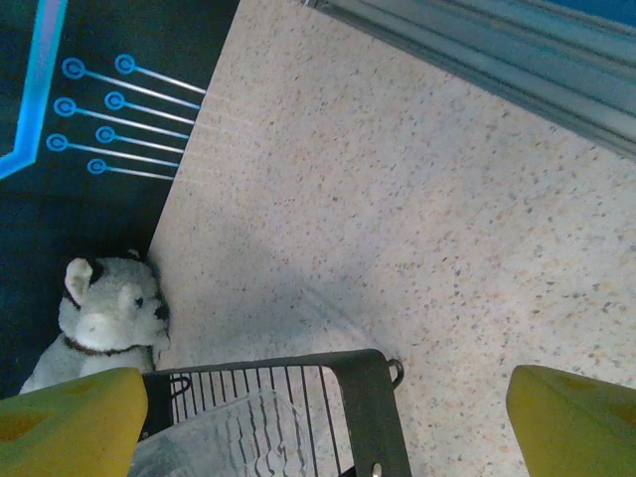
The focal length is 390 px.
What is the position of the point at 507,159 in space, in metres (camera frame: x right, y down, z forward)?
(0.106, -0.047, 0.218)

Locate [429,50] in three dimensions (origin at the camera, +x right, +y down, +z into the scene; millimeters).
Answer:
(72, -126, 253)

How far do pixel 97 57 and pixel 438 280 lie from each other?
1.148 feet

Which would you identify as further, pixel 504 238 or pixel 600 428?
pixel 504 238

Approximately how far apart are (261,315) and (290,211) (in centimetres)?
10.0

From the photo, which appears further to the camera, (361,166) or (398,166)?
(361,166)

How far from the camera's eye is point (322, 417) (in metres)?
0.305

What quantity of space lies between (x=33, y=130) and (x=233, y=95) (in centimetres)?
18.5

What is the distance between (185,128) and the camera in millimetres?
438

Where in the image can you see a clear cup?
(229,437)

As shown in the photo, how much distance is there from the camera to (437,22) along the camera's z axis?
10.05 inches

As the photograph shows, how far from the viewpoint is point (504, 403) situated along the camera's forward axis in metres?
0.217

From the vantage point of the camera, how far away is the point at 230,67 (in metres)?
0.397

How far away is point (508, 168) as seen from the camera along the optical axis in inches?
8.60

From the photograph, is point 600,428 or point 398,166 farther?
point 398,166

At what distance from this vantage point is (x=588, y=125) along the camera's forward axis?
0.195 meters

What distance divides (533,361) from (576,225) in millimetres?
75

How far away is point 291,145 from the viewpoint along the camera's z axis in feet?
1.097
